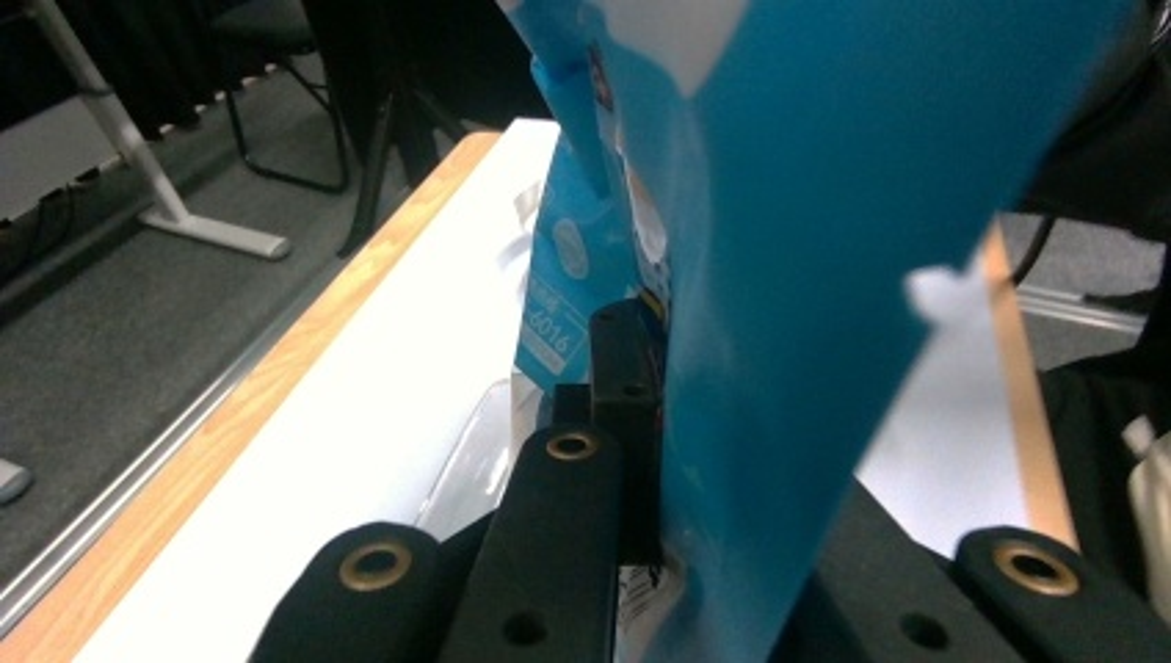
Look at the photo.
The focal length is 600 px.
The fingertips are 260 millimetres off the table.
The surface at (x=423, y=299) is 0 millimetres above the table.
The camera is 347 millimetres above the table.
